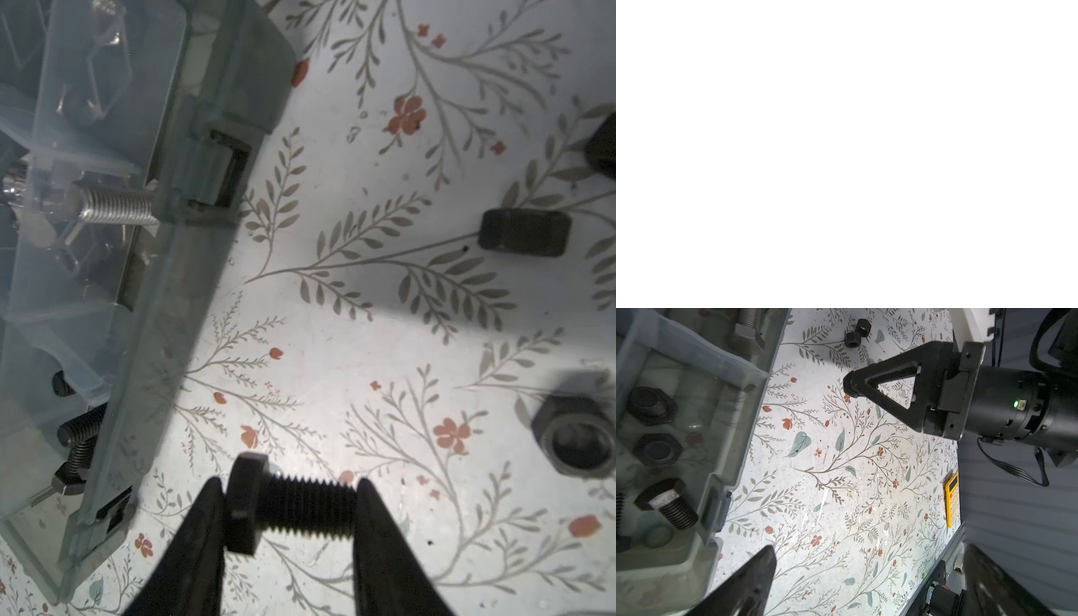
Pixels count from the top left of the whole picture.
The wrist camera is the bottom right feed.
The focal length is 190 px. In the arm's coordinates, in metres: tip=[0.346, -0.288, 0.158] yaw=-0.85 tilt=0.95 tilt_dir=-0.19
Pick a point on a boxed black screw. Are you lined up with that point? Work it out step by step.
Boxed black screw: at (667, 504)
Spot straight below the gripper: (760, 508)
Error right in the picture: about -0.066 m
Error up in the picture: about 0.018 m
Picture right, in the arm's axes = (cos(yaw), sin(yaw)) = (cos(-0.85), sin(-0.85)) = (0.660, -0.751)
Picture up, in the arm's axes = (-sin(yaw), cos(yaw)) = (0.751, 0.660)
Move = error right * picture right + error up * picture up = -0.066 * (0.660, -0.751) + 0.018 * (0.751, 0.660) = (-0.030, 0.061) m
New position = tip + move = (0.346, -0.288) + (-0.030, 0.061) = (0.316, -0.227) m
Length of the move = sqrt((-0.030)^2 + 0.061^2) = 0.068 m
Lined up (within 0.02 m)? 0.068 >= 0.02, so no
